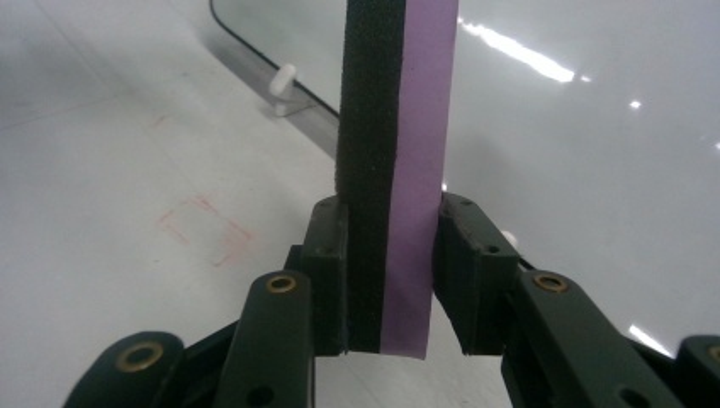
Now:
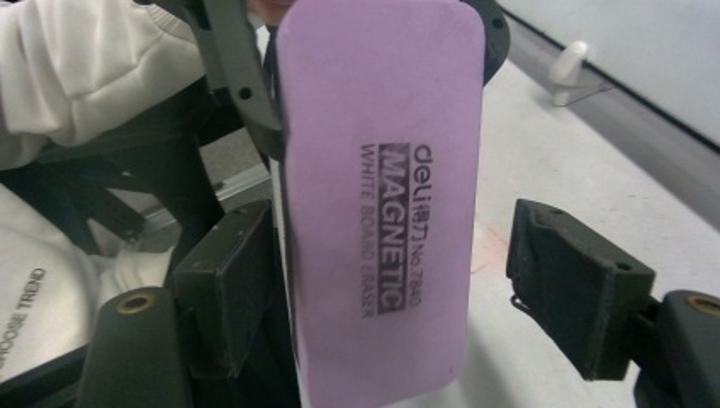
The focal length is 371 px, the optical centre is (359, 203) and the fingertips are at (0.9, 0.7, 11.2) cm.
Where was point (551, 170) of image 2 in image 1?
[278, 170]
